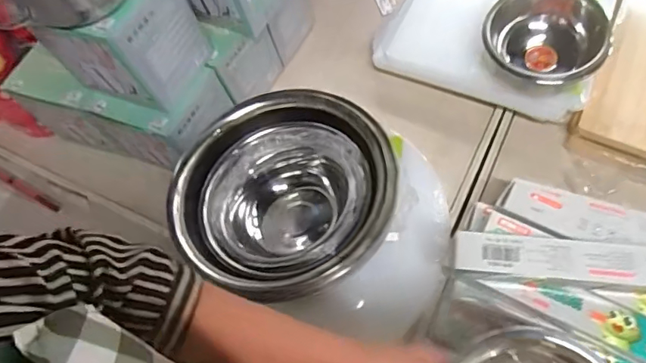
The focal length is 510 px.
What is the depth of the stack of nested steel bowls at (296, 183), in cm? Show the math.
Endpoints: (167, 196), (396, 196)
Actual size ≈ 31.7 cm
Apparent size = 396 − 167 = 229 px
Distance = focal length × actual size ÷ apparent size = 510 × 31.7 ÷ 229 = 70.6 cm
